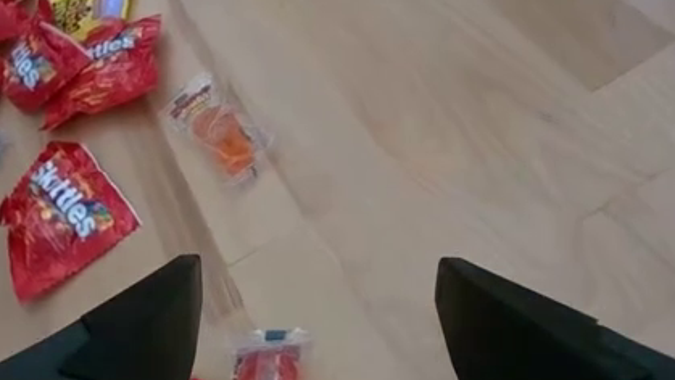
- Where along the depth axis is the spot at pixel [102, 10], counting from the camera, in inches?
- Approximately 13.1 inches
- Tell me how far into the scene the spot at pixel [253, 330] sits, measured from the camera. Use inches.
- Approximately 9.0 inches
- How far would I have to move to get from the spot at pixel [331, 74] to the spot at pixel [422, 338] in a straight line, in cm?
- Approximately 14.6 centimetres
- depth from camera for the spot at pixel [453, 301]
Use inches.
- Approximately 4.0 inches
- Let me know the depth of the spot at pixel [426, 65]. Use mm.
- Approximately 278 millimetres
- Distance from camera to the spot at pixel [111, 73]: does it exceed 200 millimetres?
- Yes
